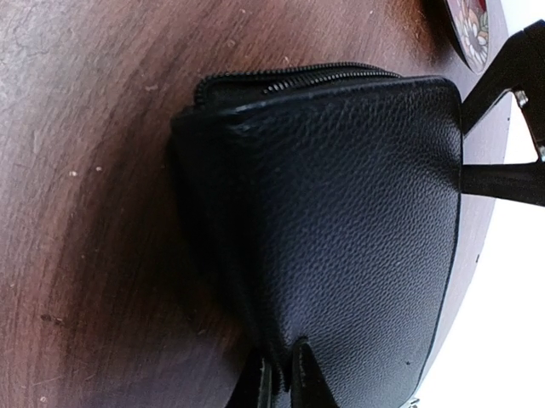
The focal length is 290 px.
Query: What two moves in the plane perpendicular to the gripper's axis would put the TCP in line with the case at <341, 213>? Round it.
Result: 2 cm right and 5 cm up.
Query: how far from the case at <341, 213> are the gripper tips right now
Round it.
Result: Roughly 6 cm.
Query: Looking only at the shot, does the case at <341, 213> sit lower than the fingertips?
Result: No.
